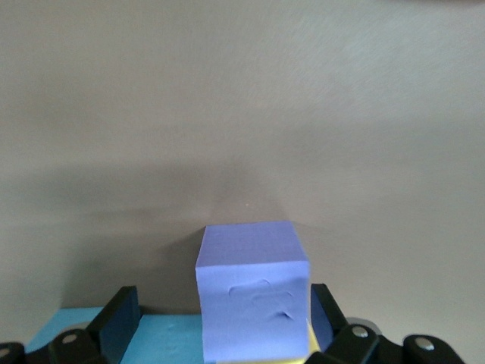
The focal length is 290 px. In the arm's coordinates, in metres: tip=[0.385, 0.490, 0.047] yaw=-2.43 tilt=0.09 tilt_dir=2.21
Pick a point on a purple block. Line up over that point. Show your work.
Purple block: pixel (255, 288)
Spot straight below the gripper: (224, 289)
Offset right in the image ≈ 0.016 m
Offset up in the image ≈ 0.008 m
Image right, in the arm's axes = (cos(yaw), sin(yaw)) = (cos(-2.43), sin(-2.43)) = (-0.757, -0.653)
Image up, in the arm's axes = (-sin(yaw), cos(yaw)) = (0.653, -0.757)
Move = offset right × image right + offset up × image up = 0.016 × (-0.757, -0.653) + 0.008 × (0.653, -0.757) = (-0.007, -0.017) m
Goal = tip + move = (0.385, 0.490) + (-0.007, -0.017) = (0.378, 0.473) m
Distance to move = √((-0.007)² + (-0.017)²) = 0.018 m
Already lined up (within 0.02 m)? 0.018 < 0.02, so yes
